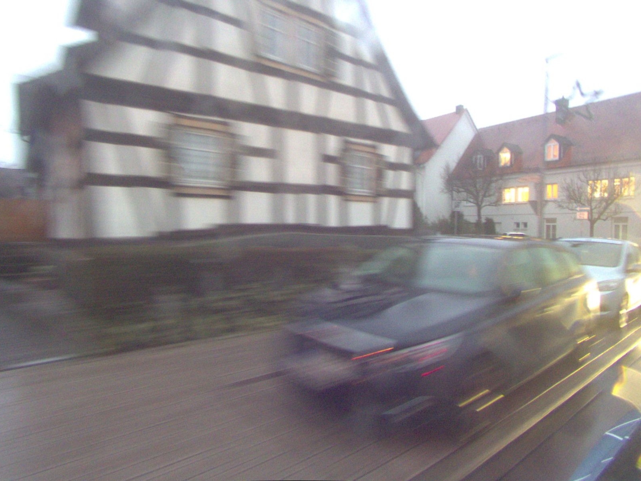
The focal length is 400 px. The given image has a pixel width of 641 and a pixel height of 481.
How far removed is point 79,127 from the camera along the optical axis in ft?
19.6

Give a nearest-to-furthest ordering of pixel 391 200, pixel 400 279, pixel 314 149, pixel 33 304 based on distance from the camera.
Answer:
1. pixel 400 279
2. pixel 33 304
3. pixel 314 149
4. pixel 391 200

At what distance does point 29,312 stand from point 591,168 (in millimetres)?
34309

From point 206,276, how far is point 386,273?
2.30 m

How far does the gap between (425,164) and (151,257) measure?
116 ft

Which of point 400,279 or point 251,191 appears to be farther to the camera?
point 251,191

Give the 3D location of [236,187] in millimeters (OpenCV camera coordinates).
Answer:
(-1648, -1001, 7675)

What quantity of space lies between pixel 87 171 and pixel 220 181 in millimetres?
2270

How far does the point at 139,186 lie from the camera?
6546mm

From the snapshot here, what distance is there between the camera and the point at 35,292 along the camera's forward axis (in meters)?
5.58

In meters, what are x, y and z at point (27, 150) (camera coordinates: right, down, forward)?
(-7.63, -2.26, 9.94)

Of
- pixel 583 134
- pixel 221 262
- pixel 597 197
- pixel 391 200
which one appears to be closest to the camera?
pixel 221 262

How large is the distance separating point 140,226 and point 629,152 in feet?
106

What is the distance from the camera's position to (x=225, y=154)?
7515 millimetres

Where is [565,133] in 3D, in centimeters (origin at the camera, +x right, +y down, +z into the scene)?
(1964, -832, 3304)

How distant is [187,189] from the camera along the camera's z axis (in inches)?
278

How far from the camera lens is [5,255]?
8.46 m

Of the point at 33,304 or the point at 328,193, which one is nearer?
the point at 33,304

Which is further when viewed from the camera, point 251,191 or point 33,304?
point 251,191

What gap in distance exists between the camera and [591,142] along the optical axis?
101 ft

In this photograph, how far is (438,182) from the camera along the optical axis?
3831cm

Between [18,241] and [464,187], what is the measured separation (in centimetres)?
2987

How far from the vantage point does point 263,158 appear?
801cm
